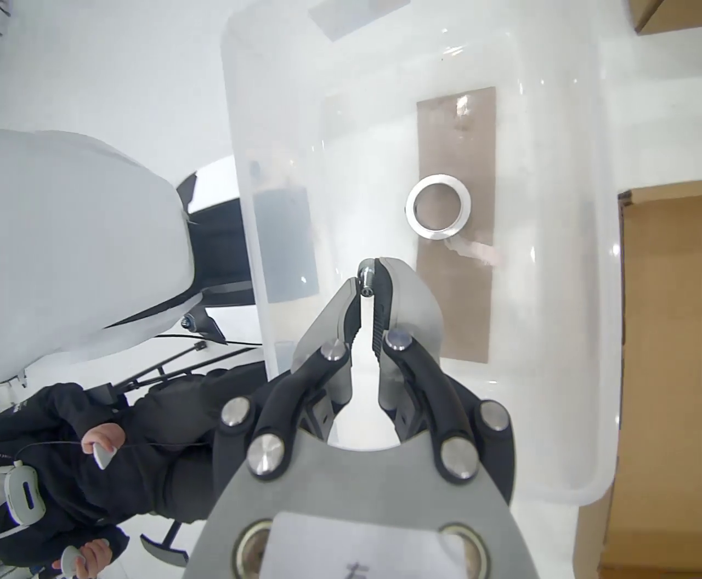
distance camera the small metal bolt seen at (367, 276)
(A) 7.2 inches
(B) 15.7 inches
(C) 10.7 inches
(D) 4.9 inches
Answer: D
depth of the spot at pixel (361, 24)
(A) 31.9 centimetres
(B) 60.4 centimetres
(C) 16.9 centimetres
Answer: C
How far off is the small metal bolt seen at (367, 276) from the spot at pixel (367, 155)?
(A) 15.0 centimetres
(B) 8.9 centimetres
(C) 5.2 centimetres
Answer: A
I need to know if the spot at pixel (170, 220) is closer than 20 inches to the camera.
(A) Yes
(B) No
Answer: A
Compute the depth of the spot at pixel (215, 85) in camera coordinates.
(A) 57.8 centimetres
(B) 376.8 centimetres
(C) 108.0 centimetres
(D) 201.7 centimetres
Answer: C
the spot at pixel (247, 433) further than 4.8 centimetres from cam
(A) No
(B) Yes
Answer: B
